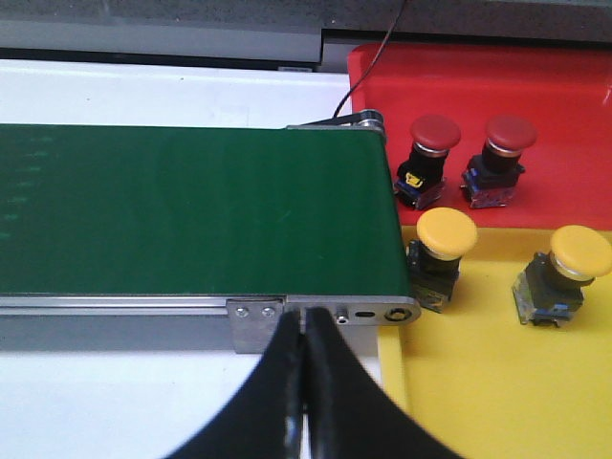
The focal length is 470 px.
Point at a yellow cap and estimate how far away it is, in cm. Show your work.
Pixel: (447, 231)
Edge pixels: (426, 211), (467, 251)
Size in the image = sqrt((467 - 426)**2 + (251 - 211)**2) = 57 px
Real size ~ 3.6 cm
Distance from the camera = focal length * real size / size in the image = 470 * 3.6 / 57 = 29.7 cm
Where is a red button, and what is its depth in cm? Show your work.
Pixel: (434, 131)
Edge pixels: (414, 121), (457, 143)
Size in the image = sqrt((457 - 414)**2 + (143 - 121)**2) = 48 px
Real size ~ 3.6 cm
Distance from the camera = focal length * real size / size in the image = 470 * 3.6 / 48 = 35.2 cm
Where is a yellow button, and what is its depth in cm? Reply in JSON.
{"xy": [583, 251], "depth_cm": 29.0}
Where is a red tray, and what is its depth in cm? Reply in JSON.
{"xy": [559, 88], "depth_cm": 52.8}
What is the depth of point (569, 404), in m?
0.305
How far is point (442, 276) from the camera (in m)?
0.317
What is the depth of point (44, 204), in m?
0.309
